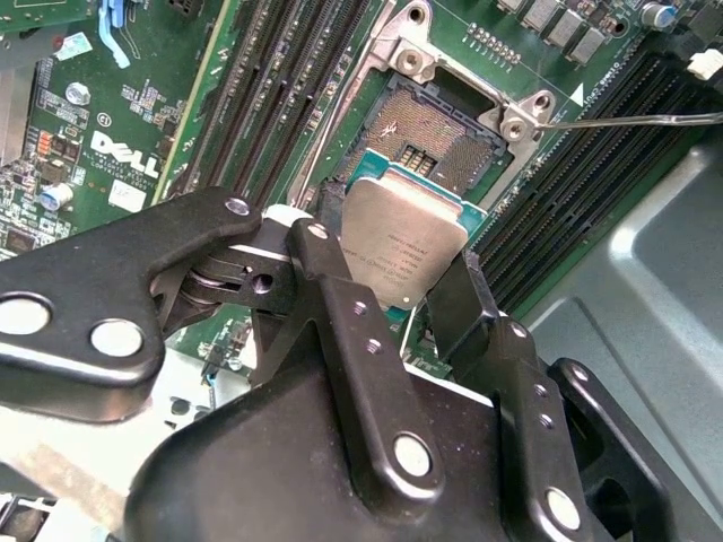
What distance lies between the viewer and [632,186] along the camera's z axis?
17.9 cm

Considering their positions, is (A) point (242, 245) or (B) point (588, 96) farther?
(B) point (588, 96)

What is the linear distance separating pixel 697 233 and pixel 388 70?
0.129 metres

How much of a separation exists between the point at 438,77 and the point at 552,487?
0.135 metres

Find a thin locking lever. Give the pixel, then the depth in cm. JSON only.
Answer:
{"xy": [634, 119], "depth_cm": 12.7}

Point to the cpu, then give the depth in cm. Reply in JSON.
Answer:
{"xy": [402, 250], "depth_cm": 14.8}

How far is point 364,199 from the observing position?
138 mm

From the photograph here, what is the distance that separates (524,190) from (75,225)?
191 millimetres

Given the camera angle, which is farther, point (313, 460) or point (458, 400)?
point (458, 400)

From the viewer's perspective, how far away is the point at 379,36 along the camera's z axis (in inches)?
5.91

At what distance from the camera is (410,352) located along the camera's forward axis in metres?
0.233

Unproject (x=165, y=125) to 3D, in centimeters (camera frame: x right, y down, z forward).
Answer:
(-7.4, -5.4, 16.8)

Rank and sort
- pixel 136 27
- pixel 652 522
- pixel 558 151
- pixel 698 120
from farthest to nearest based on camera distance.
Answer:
pixel 558 151 > pixel 136 27 > pixel 698 120 > pixel 652 522

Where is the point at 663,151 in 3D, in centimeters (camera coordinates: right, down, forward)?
(11.9, -4.6, 17.3)

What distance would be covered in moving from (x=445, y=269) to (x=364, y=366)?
0.286 feet

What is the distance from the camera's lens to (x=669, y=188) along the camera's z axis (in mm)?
181

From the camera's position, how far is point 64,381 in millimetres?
53

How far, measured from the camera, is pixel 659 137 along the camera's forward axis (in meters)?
0.170

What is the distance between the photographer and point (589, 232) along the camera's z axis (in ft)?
0.622
